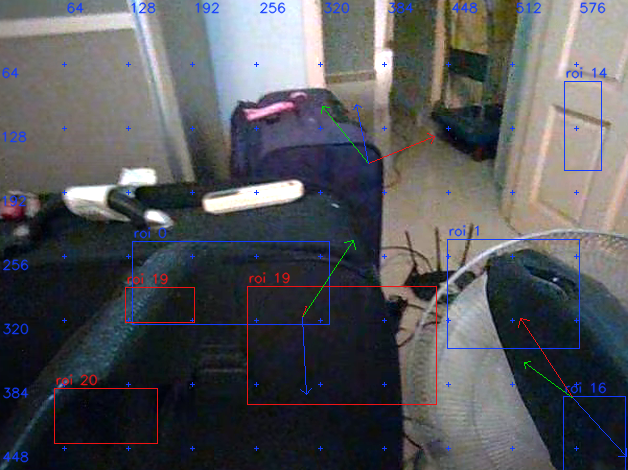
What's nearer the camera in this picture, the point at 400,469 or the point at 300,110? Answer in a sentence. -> Looking at the point at 400,469 and the point at 300,110, what sits nearer the lens is the point at 400,469.
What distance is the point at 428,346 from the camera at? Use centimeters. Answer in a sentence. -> The point at 428,346 has a depth from the camera of 61.8 centimeters.
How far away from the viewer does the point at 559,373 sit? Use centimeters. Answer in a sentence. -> The range from the camera to the point at 559,373 is 7.4 centimeters.
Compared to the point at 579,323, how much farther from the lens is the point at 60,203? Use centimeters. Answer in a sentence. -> The additional distance from the camera to the point at 60,203, beyond the point at 579,323, is 46.2 centimeters.
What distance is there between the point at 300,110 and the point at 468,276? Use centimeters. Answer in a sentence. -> The actual distance between the point at 300,110 and the point at 468,276 is close to 44.0 centimeters.
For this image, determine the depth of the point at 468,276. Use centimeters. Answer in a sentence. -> In camera coordinates, the point at 468,276 has a depth of 60.6 centimeters.
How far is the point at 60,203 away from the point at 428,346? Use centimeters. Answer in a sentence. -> The actual distance between the point at 60,203 and the point at 428,346 is close to 53.0 centimeters.
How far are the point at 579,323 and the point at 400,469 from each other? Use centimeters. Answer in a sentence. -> From the point at 579,323 to the point at 400,469 it is 64.4 centimeters.
